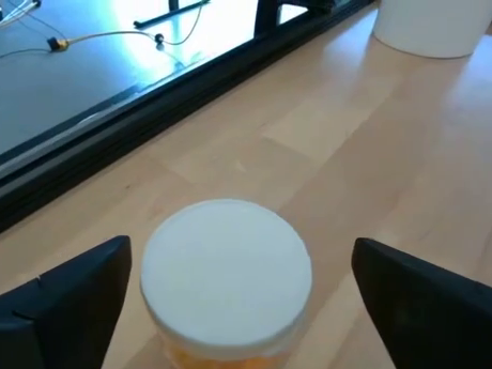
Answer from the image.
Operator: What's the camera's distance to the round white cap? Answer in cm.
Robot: 8.9
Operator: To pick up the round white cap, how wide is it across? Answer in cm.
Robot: 4.4
